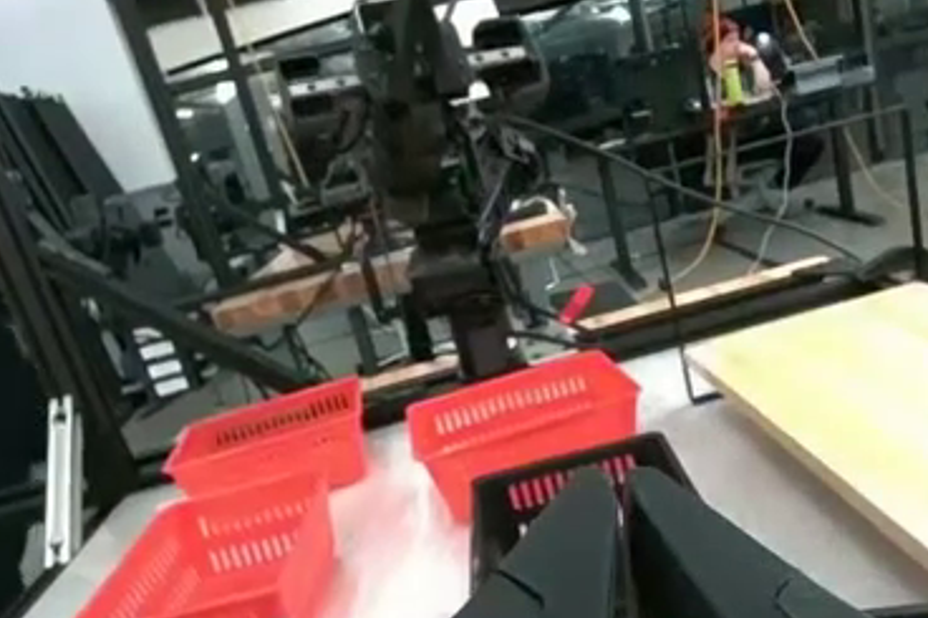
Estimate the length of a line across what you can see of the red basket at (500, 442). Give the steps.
Real span ≈ 15.2 cm
Edges: (429, 468), (620, 371)
Apparent span = √((620 − 429)² + (468 − 371)²) = 214 px
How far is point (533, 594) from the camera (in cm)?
7.1
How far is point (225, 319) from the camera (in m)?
1.641
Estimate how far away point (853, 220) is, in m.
3.768
